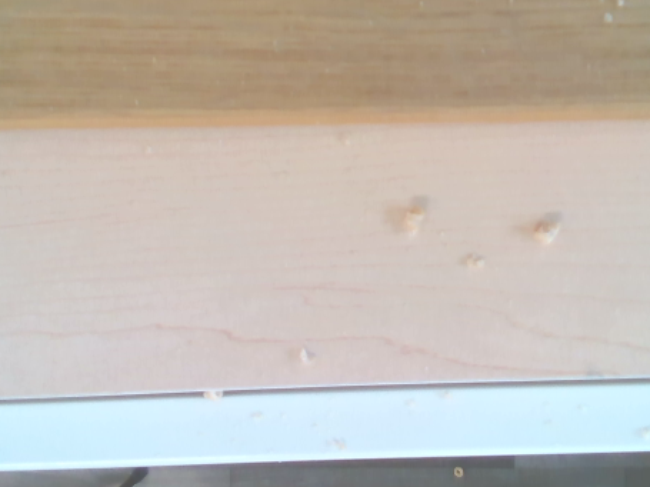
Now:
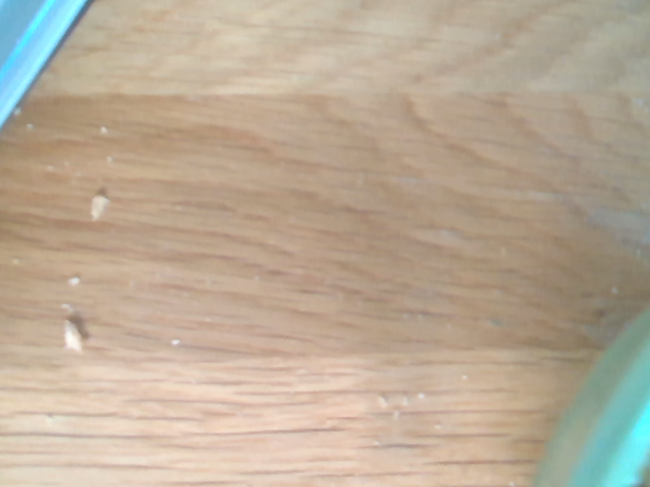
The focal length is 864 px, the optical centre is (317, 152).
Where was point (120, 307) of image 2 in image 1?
out of view
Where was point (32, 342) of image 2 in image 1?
out of view
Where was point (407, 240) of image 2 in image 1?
out of view
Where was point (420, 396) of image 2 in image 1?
out of view
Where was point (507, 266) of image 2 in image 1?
out of view
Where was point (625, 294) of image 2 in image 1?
out of view
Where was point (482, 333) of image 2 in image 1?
out of view
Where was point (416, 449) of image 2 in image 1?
out of view
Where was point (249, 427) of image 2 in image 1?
out of view
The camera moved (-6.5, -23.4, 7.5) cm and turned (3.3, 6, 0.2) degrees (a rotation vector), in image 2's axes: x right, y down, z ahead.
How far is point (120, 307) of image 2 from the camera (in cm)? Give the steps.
Same point in image 1: out of view, so can't triangulate
Depth ≈ 15.6 cm
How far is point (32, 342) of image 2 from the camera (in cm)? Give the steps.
Same point in image 1: out of view, so can't triangulate
Depth ≈ 15.4 cm
